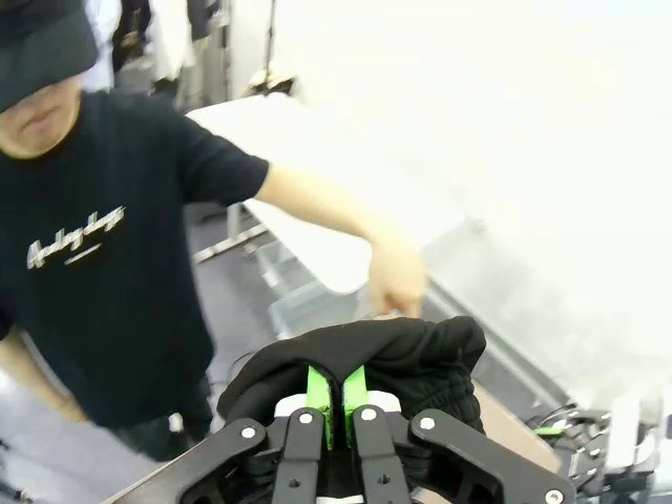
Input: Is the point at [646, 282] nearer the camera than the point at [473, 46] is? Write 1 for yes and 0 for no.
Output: 1
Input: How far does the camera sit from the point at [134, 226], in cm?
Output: 49.8
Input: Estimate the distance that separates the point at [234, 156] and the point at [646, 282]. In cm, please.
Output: 159.5
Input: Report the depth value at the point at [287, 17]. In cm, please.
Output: 214.9
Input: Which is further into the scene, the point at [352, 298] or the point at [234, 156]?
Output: point at [352, 298]
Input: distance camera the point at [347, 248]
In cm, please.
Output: 108.1
